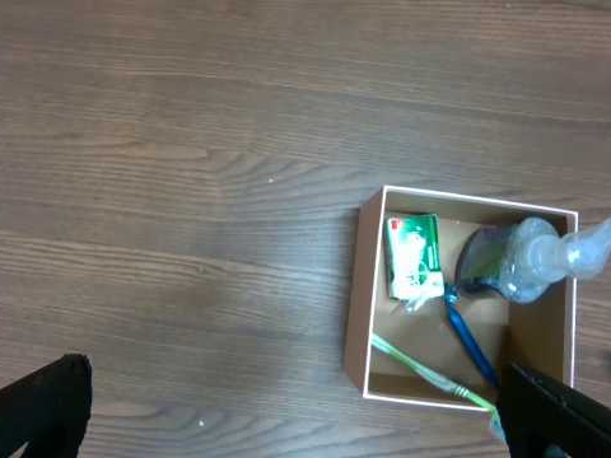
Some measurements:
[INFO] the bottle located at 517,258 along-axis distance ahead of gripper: 25 cm
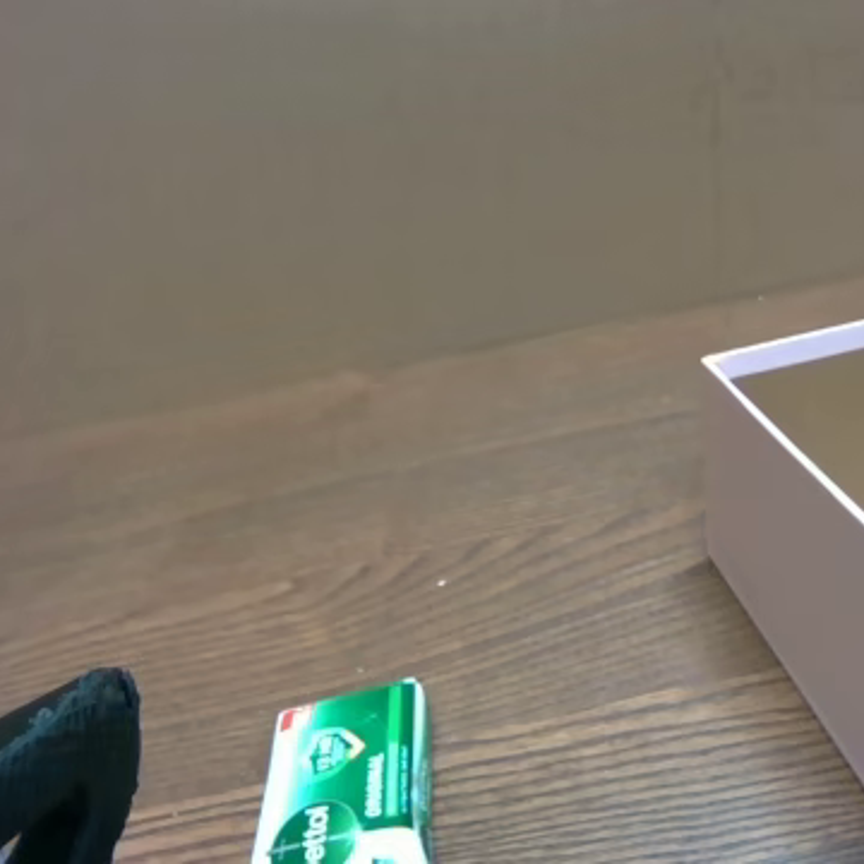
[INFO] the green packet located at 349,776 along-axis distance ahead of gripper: 11 cm
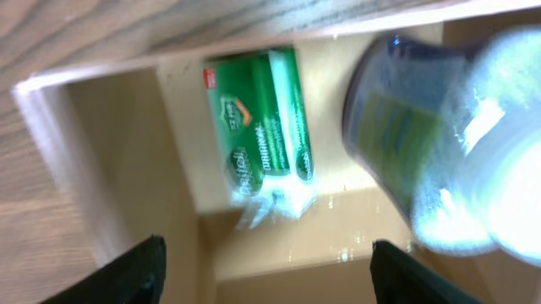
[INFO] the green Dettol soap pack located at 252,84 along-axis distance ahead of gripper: 8 cm
